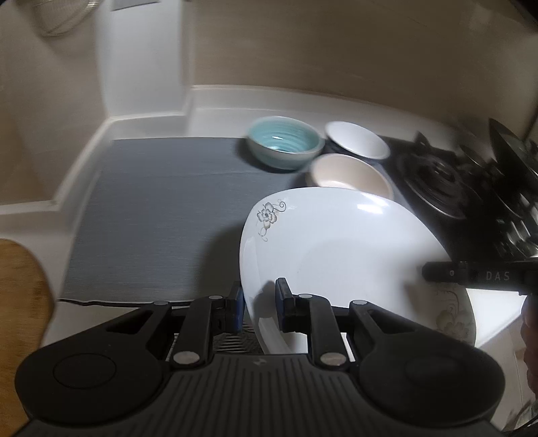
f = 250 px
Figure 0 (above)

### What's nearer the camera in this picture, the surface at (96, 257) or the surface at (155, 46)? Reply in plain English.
I'd say the surface at (96, 257).

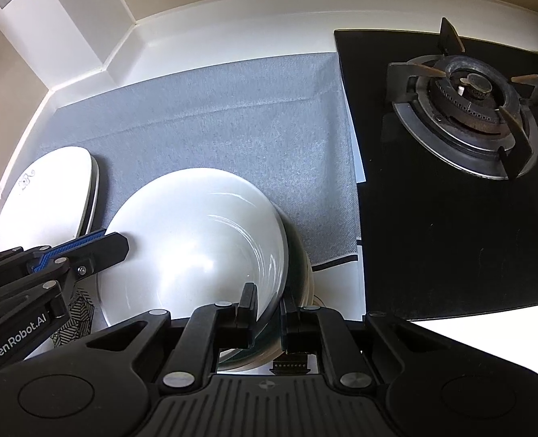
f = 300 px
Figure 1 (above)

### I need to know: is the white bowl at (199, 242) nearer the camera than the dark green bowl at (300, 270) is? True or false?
False

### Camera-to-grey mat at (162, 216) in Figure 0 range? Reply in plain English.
It's about 29.3 cm away.

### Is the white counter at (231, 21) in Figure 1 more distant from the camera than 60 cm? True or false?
False

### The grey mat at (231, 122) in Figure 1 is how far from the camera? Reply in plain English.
It's 33.6 cm away.

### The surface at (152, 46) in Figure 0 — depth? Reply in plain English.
It's roughly 28.7 cm from the lens.

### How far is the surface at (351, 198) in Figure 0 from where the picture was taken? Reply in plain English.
Its depth is about 22.3 cm.

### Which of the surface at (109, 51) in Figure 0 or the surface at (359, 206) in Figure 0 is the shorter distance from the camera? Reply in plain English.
The closer one is the surface at (359, 206) in Figure 0.

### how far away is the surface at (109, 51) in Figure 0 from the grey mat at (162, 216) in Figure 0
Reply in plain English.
~29.5 cm

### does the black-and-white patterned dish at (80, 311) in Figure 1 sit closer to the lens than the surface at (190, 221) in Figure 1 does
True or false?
False

